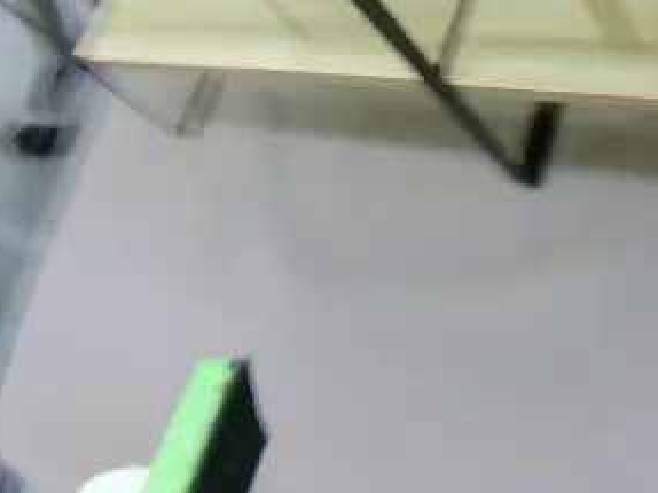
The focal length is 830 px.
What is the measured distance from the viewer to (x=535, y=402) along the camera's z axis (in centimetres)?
57.9

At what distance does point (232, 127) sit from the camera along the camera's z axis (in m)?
0.85

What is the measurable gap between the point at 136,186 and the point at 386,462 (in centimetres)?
43.8

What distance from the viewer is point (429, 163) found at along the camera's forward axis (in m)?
0.70

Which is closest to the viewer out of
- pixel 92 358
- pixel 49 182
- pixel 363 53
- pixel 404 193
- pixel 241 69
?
pixel 363 53

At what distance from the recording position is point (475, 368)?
61.4 centimetres

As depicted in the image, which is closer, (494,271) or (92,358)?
(494,271)

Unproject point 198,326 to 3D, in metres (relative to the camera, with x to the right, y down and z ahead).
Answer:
(-0.126, 0.077, 0.785)

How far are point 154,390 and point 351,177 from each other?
28.4 centimetres

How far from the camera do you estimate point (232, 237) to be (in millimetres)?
798

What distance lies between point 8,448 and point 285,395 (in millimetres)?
398

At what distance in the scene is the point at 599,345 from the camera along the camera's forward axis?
56.4cm

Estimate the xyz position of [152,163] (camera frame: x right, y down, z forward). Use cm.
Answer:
(-19.6, -8.7, 90.1)

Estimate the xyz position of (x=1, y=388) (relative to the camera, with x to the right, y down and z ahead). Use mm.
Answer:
(-393, 174, 932)

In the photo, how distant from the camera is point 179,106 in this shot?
908 mm

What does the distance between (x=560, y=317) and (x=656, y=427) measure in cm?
11.0

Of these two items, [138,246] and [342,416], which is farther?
[138,246]

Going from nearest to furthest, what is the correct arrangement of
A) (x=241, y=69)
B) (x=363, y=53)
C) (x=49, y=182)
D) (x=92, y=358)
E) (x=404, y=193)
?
(x=363, y=53) < (x=241, y=69) < (x=404, y=193) < (x=92, y=358) < (x=49, y=182)

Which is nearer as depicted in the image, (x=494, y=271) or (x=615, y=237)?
(x=615, y=237)

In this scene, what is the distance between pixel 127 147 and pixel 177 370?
0.29 m

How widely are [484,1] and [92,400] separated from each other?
0.57 m

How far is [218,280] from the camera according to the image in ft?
2.58

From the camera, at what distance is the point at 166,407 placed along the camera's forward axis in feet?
2.55
